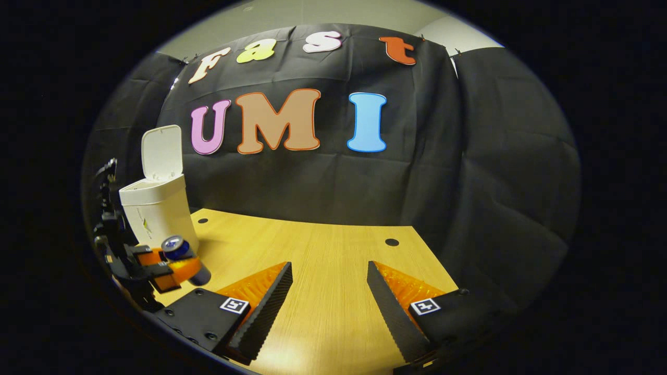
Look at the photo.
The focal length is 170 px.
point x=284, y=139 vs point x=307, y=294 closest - Point x=307, y=294.
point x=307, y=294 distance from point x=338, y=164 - 52cm.
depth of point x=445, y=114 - 56cm.
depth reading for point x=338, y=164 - 65cm.
